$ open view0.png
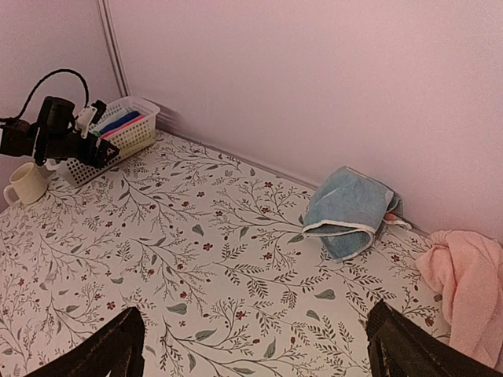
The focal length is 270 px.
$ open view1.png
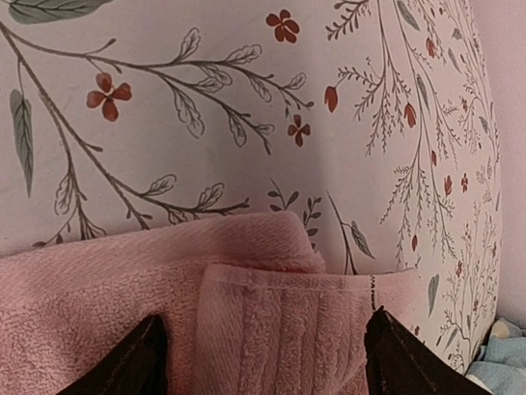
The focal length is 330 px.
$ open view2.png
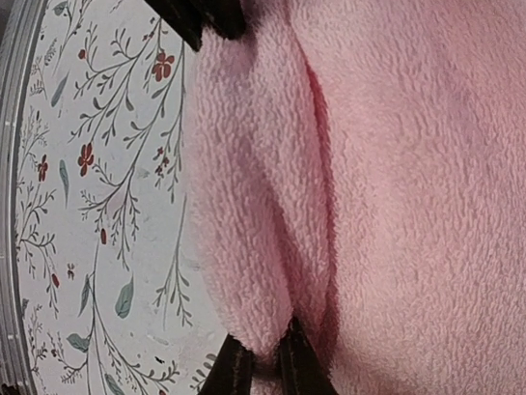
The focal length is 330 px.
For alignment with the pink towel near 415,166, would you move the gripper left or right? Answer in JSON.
{"value": "right"}
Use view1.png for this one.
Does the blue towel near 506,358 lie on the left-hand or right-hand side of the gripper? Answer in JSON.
{"value": "right"}
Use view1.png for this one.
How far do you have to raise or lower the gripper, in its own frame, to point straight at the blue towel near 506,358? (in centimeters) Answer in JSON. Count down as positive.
{"down_cm": 23.5}
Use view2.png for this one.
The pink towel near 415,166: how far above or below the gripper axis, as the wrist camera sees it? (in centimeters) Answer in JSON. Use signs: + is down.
{"down_cm": -5.5}
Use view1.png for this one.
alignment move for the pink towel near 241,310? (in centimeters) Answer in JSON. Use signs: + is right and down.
{"right_cm": -0.8, "down_cm": -0.7}
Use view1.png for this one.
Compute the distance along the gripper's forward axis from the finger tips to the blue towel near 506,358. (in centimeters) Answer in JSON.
{"value_cm": 7.9}
